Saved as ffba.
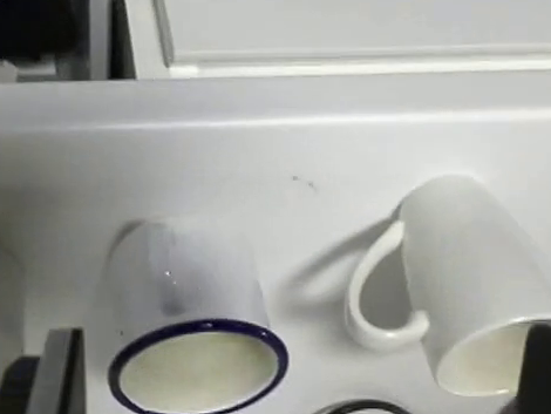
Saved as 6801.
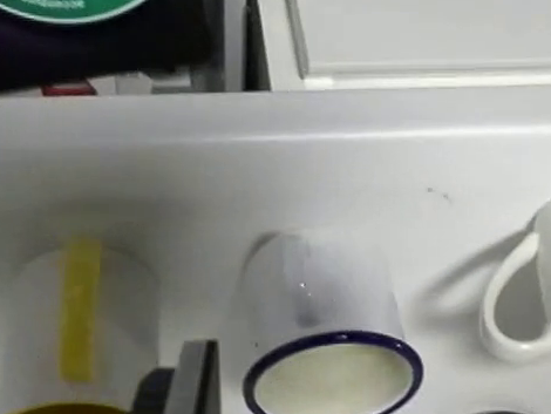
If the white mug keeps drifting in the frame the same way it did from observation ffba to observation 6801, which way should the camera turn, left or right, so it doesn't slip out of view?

right

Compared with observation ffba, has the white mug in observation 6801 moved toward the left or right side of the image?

right

